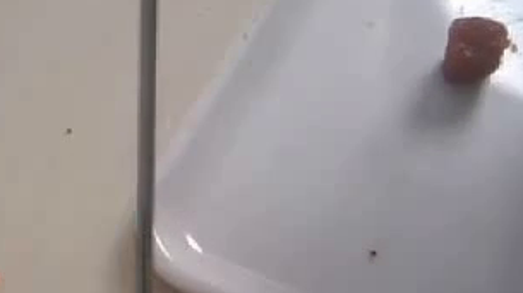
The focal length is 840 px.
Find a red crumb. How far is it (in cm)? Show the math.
Position in the image: (479, 40)
Edges: (469, 83), (483, 18)
Size in pixels = sqrt((483 - 469)**2 + (83 - 18)**2) = 66 px
Real size ~ 2.2 cm
Depth = focal length * real size / size in pixels = 840 * 2.2 / 66 = 28.0 cm
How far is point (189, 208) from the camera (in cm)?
28.4
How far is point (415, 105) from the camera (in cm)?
29.5
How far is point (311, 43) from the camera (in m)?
0.314
